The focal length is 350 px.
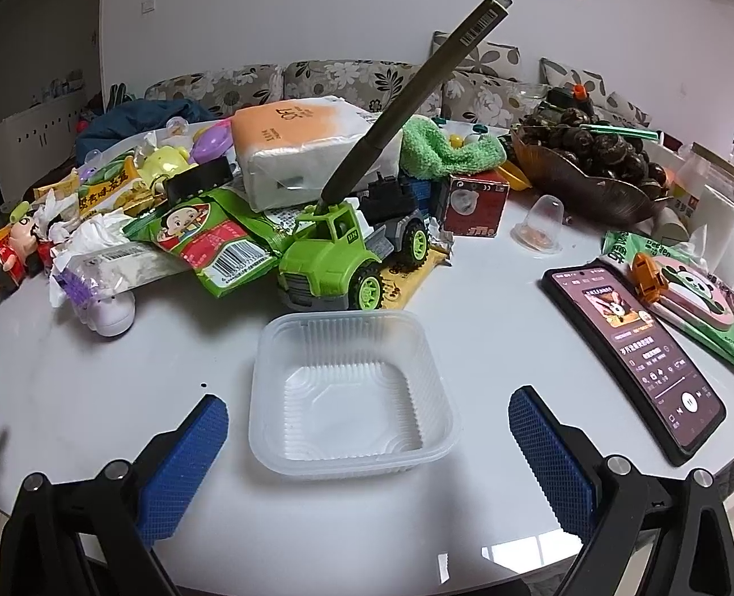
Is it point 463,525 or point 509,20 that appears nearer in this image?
point 463,525

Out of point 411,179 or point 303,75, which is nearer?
point 411,179

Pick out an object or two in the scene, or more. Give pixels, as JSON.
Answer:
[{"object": "clear square plastic tray", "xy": [351, 394]}]

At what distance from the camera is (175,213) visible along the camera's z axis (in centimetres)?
18.7

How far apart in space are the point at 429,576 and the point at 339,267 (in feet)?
0.437

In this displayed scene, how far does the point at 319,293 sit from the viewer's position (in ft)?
0.516

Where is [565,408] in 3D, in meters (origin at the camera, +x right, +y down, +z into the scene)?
(0.100, 0.056, 0.149)

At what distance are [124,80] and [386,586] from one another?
92.82 inches

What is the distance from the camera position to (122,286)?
157 millimetres

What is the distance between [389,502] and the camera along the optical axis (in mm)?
114

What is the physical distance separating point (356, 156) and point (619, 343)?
0.187 m

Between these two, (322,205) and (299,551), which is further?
(322,205)

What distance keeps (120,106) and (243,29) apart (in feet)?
2.415

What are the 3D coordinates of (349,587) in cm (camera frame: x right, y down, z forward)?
(-0.6, 9.8, 8.8)

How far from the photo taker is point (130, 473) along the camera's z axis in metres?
0.061

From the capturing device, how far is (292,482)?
0.118 metres

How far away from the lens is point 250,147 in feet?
0.539

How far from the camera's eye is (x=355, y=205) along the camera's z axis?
17.2cm
